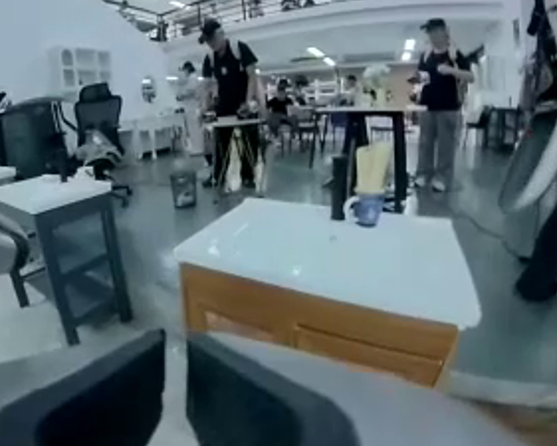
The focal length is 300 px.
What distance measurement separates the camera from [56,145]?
212.8cm

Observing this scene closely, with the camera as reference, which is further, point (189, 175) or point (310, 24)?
point (310, 24)

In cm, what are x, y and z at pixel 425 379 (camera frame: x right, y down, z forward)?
(27.7, 28.1, 53.3)

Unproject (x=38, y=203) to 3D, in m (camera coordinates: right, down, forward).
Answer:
(-0.950, -0.059, 0.944)

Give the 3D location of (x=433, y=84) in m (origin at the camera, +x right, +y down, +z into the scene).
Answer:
(1.440, -1.167, 2.541)

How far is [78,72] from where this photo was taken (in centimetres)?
315.1

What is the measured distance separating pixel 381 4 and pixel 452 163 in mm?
4126

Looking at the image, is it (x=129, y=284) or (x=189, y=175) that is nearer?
(x=129, y=284)

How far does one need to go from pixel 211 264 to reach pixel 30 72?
3.740 metres

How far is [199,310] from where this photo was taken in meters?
0.710

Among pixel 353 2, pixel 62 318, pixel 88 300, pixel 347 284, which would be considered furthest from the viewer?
pixel 353 2

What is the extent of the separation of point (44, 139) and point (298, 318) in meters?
2.660

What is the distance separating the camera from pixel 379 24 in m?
5.301

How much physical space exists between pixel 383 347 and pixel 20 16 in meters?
4.324

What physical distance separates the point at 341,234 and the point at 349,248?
6.7 cm

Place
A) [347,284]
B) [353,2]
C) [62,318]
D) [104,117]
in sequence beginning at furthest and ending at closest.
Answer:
1. [353,2]
2. [104,117]
3. [62,318]
4. [347,284]

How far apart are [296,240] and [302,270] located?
133mm

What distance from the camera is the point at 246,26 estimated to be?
5845mm

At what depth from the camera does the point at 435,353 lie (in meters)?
0.511

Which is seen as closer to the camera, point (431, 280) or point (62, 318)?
point (431, 280)

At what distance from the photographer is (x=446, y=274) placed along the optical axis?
608 mm

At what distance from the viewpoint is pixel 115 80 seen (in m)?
3.907

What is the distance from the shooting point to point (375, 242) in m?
0.745
